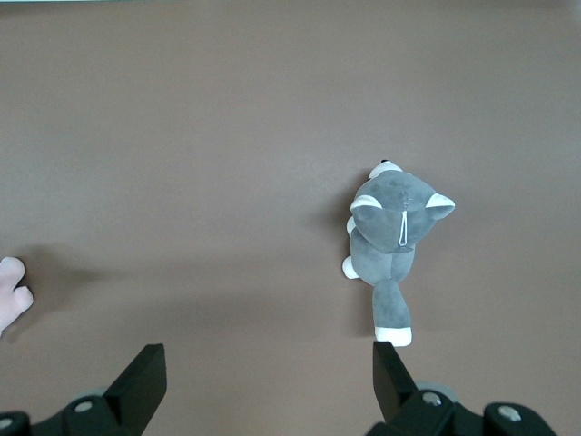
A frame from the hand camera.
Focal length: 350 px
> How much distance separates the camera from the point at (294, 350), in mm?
619 millimetres
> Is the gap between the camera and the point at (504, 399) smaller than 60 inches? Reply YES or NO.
YES
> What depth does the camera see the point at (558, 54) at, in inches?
24.1 inches
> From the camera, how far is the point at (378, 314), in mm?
516 millimetres
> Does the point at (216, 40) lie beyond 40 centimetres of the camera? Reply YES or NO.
YES
